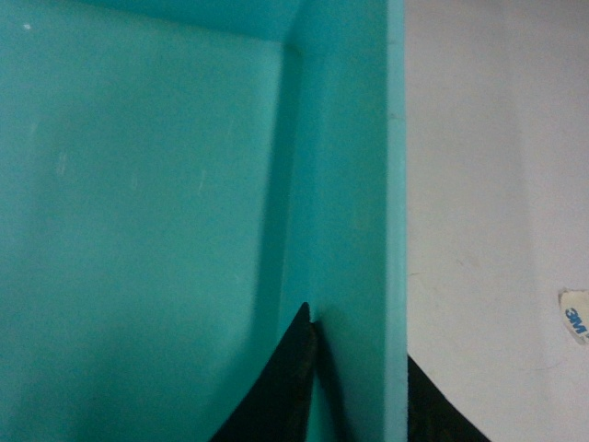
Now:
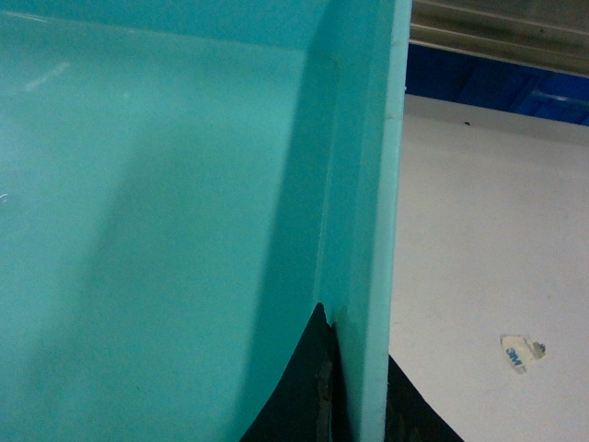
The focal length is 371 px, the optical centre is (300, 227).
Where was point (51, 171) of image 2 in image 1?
out of view
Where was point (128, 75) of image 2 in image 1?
out of view
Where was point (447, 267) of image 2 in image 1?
hidden
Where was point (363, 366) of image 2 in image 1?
on the gripper
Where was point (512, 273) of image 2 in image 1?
[489, 220]
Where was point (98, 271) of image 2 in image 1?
out of view
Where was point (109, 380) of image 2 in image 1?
out of view
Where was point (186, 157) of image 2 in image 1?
out of view
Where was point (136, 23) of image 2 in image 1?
out of view
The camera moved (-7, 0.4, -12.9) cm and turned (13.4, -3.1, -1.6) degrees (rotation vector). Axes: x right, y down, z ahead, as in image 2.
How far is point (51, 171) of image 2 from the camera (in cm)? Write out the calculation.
Same point in image 1: out of view, so can't triangulate
Depth ≈ 17.4 cm
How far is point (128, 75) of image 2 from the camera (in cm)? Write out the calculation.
Same point in image 1: out of view, so can't triangulate
Depth ≈ 18.8 cm
